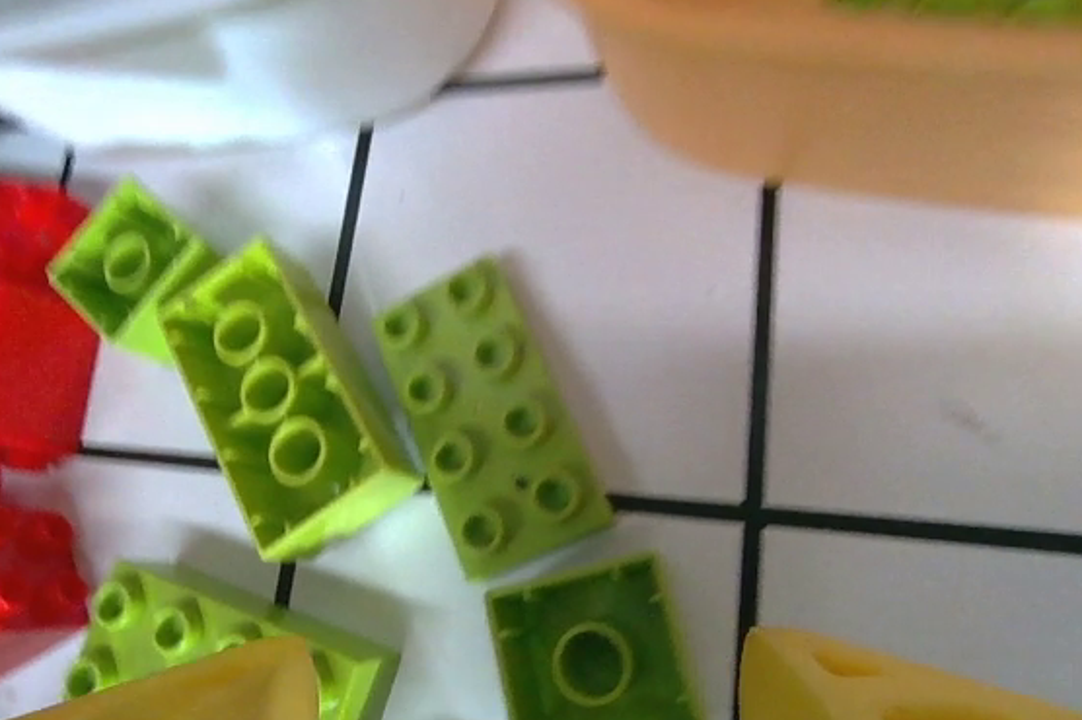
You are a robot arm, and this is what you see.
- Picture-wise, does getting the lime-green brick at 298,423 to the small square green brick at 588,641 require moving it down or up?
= down
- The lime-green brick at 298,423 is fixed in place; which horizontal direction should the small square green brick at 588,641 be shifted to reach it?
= left
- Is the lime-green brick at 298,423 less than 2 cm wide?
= No
